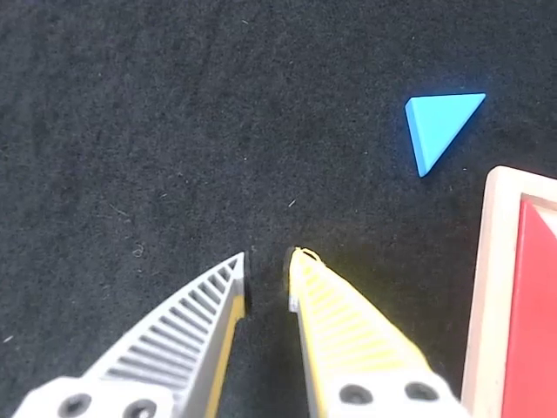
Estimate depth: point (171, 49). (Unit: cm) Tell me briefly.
The camera is separated from point (171, 49) by 18.1cm.
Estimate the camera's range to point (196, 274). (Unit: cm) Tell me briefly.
The estimated depth of point (196, 274) from the camera is 15.2cm.
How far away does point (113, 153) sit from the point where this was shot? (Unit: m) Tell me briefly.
Seen from the camera, point (113, 153) lies at a depth of 0.166m.
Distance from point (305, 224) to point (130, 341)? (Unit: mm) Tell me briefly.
The segment joining point (130, 341) and point (305, 224) has a length of 87mm.
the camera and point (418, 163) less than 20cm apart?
Yes
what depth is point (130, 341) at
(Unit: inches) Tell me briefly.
The estimated depth of point (130, 341) from the camera is 3.5in.
